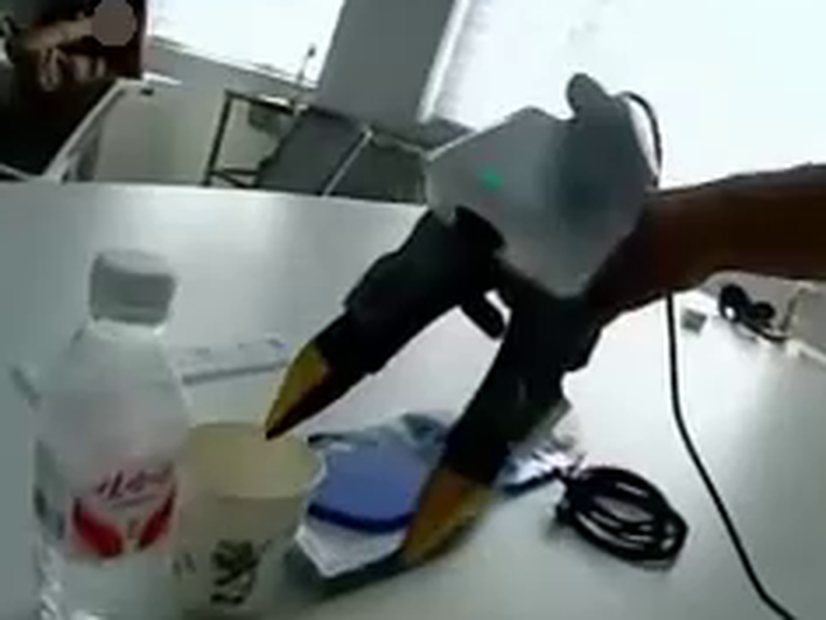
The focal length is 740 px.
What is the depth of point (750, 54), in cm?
225.8
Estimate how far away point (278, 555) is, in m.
0.34
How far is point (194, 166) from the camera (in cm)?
358.4
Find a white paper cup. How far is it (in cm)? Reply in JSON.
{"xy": [246, 485], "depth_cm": 32.9}
